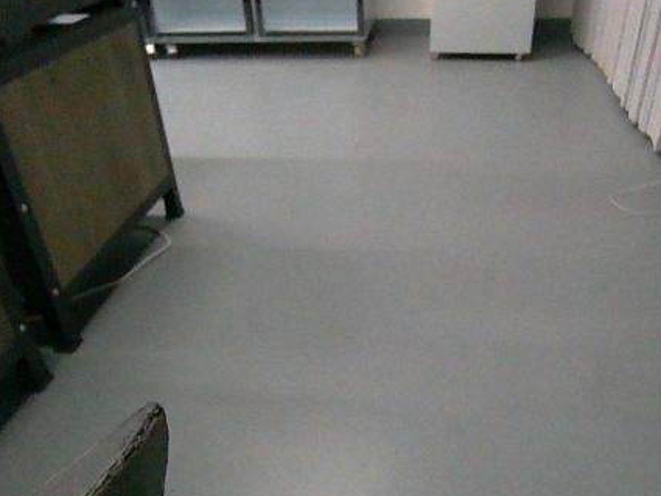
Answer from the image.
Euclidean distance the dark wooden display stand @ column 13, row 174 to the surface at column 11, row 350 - 0.315 metres
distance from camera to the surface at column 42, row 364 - 1.200 metres
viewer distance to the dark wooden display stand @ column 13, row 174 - 1.135 metres
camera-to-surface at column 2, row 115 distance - 1.126 metres
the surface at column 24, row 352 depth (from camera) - 1.167 metres
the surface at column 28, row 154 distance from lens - 1.190 metres
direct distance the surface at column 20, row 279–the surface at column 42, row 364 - 0.167 metres
